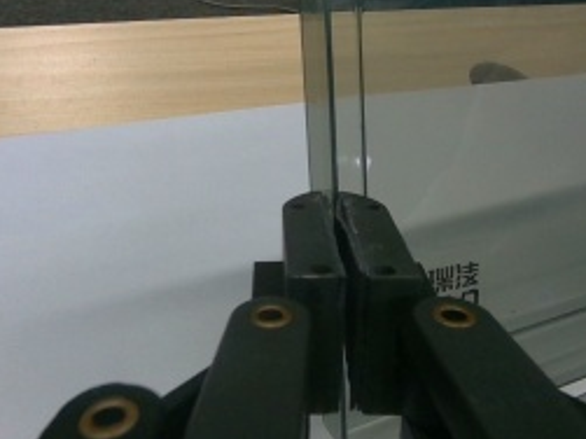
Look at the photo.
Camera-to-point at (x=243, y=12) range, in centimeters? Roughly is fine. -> 141 centimeters.
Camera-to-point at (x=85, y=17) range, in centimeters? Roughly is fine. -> 125 centimeters.
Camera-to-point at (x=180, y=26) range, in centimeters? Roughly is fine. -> 29 centimeters.
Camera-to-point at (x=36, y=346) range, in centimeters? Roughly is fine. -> 15 centimeters.
